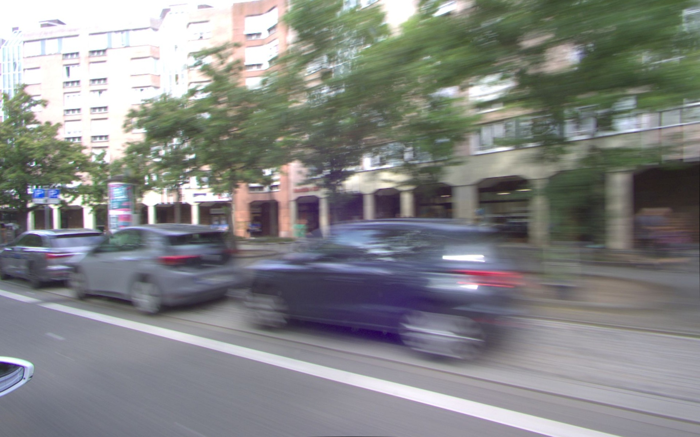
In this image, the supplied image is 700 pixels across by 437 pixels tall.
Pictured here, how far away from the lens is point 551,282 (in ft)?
21.2

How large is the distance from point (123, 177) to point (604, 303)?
23.3 metres

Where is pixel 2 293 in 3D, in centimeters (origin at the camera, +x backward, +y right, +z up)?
(-836, -812, -154)

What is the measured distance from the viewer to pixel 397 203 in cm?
2692

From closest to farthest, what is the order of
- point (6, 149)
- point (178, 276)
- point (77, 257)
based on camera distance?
point (178, 276) < point (77, 257) < point (6, 149)

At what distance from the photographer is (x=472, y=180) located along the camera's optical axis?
64.2 feet

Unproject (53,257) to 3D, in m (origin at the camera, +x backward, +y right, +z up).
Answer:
(-8.84, -7.34, -0.77)

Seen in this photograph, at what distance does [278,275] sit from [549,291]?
15.3 ft

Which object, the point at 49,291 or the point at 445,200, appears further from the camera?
the point at 445,200

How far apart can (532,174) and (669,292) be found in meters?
11.8

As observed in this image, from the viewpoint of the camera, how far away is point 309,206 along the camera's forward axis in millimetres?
33311

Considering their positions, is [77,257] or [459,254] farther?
[77,257]

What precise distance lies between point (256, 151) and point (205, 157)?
20.6 ft

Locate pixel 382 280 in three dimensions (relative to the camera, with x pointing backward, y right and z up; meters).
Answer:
(-4.13, 0.37, -0.61)

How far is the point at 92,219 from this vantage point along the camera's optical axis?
35840mm

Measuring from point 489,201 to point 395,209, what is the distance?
726 cm

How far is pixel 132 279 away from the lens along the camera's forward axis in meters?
6.50

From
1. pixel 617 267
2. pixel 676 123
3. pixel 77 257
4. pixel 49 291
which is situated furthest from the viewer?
pixel 676 123

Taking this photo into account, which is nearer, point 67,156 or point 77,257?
point 77,257

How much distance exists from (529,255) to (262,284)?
12.2m

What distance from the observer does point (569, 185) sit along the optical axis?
23.6ft

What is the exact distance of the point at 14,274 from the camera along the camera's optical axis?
10378mm

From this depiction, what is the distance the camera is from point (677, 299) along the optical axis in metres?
5.85
